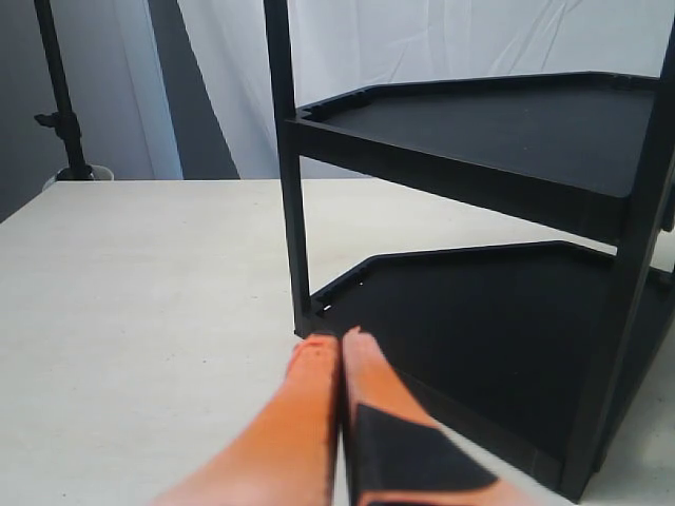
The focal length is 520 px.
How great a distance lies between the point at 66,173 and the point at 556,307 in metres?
0.778

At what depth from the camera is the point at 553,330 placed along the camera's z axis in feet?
1.365

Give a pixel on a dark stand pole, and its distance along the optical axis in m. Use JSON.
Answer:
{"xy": [58, 95], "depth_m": 0.840}

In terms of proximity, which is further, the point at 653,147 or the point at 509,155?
the point at 509,155

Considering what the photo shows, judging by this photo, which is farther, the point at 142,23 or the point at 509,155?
the point at 142,23

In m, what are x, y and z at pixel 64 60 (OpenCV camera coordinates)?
(-0.547, -0.342, 1.061)

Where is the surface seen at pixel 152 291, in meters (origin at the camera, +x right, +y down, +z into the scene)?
(-0.177, 0.060, 0.504)

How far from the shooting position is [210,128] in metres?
1.119

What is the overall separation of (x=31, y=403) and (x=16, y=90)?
94.5 centimetres

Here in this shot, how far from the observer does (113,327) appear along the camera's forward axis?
0.454 metres

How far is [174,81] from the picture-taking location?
42.23 inches

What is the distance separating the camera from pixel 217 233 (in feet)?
2.005

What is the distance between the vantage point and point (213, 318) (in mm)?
463

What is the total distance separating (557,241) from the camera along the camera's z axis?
20.97 inches

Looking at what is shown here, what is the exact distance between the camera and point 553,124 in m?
0.337

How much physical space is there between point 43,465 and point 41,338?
13.6cm

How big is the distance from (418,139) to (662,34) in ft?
2.203

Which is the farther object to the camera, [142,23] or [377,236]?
[142,23]
